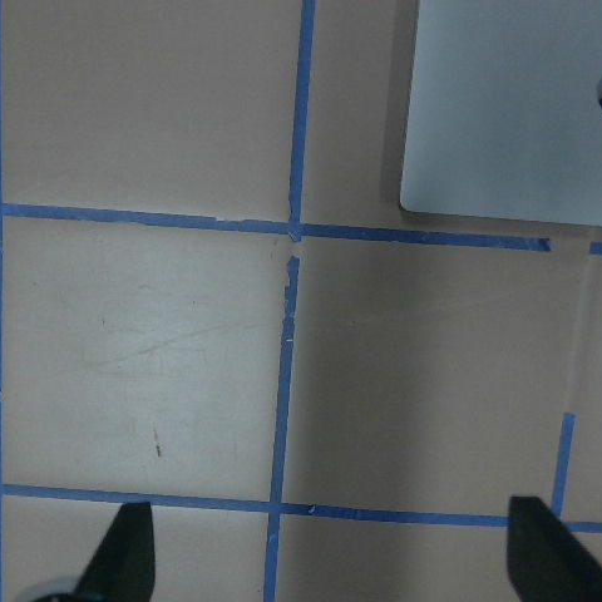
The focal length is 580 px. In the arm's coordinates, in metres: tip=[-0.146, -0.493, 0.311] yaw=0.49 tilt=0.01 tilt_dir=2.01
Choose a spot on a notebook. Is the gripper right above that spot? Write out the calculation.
Notebook: at (541, 113)
Where the gripper would land: (299, 332)
Error right in the picture ~ 0.188 m
Error up in the picture ~ 0.170 m
Picture right, in the arm's axes = (cos(yaw), sin(yaw)) = (cos(0.49), sin(0.49)) = (0.882, 0.471)
Picture up, in the arm's axes = (-sin(yaw), cos(yaw)) = (-0.471, 0.882)
Move = error right * picture right + error up * picture up = 0.188 * (0.882, 0.471) + 0.170 * (-0.471, 0.882) = (0.086, 0.238) m
Goal = tip + move = (-0.146, -0.493) + (0.086, 0.238) = (-0.060, -0.255) m
Length of the move = sqrt(0.086**2 + 0.238**2) = 0.253 m
Lined up (within 0.02 m)? 0.253 >= 0.02, so no
